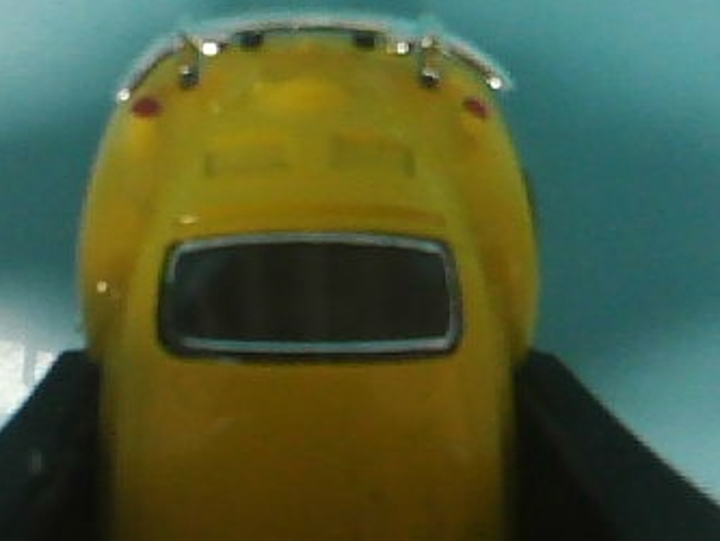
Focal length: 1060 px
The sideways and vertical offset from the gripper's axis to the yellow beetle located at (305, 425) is 0.0 centimetres to the right and 2.1 centimetres up.
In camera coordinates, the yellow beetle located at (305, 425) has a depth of 9.0 centimetres.
